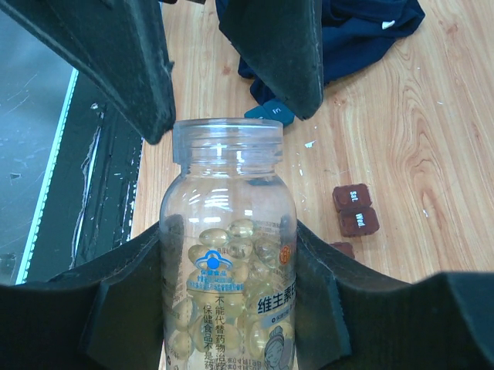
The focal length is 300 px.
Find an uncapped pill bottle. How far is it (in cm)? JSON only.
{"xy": [227, 316], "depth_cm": 9.2}
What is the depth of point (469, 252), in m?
0.330
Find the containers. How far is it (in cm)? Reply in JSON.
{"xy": [355, 210], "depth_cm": 33.3}
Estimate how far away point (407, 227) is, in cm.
34.5
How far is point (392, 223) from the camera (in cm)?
34.8
